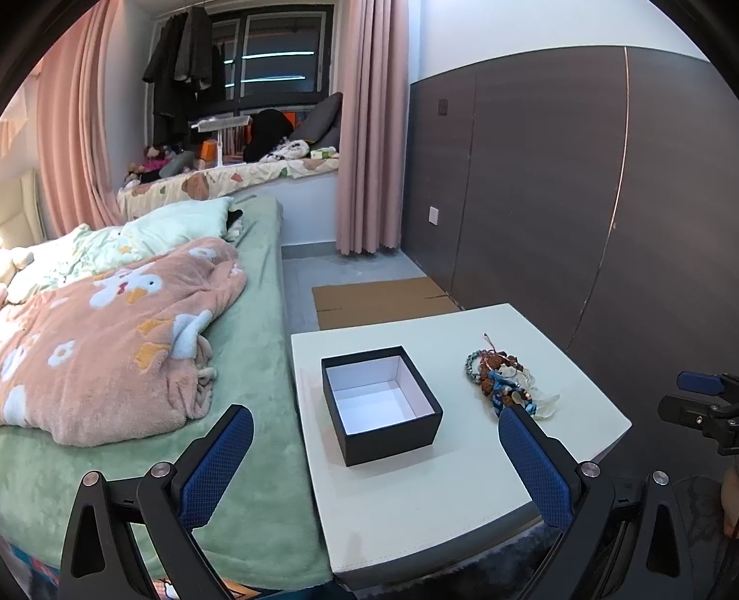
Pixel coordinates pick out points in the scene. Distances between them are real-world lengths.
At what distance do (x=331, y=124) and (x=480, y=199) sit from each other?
1225mm

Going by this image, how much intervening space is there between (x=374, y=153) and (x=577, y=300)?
4.389 ft

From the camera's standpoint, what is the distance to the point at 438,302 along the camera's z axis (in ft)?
4.805

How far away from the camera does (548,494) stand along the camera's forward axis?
59mm

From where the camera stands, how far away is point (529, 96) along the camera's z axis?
0.731 meters

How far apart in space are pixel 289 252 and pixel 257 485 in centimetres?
177.6

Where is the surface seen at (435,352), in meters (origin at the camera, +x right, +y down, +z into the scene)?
(0.103, 0.082, 0.448)

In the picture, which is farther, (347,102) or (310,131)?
(310,131)

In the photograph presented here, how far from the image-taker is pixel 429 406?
0.965 feet

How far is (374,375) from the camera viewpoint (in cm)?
37.6

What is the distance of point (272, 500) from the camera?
0.773 ft

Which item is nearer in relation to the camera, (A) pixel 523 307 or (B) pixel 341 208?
(A) pixel 523 307

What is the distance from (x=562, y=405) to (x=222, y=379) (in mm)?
497

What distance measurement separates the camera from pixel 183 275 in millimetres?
539

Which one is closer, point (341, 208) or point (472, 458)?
point (472, 458)

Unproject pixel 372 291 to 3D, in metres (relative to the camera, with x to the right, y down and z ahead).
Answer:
(0.014, -0.043, 1.556)

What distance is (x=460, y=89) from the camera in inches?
42.65

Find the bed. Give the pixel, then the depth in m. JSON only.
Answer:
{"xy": [257, 339], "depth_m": 0.470}
